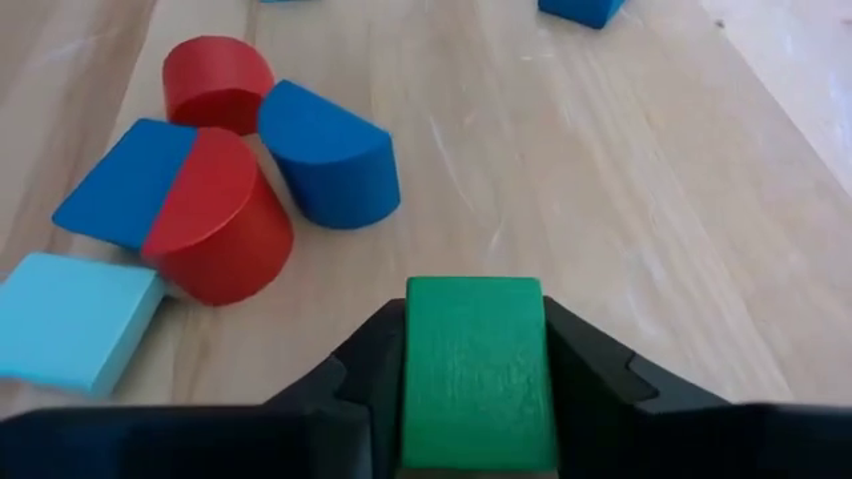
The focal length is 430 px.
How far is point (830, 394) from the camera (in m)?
0.091
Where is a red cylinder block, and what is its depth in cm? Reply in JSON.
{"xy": [217, 246], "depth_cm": 9.5}
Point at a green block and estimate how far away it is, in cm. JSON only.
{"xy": [477, 407], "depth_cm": 7.9}
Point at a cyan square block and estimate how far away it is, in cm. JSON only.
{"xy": [77, 304], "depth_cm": 9.0}
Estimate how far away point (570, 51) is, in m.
0.147
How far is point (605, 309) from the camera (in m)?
0.103
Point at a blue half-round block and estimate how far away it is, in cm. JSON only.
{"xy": [329, 147], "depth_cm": 10.0}
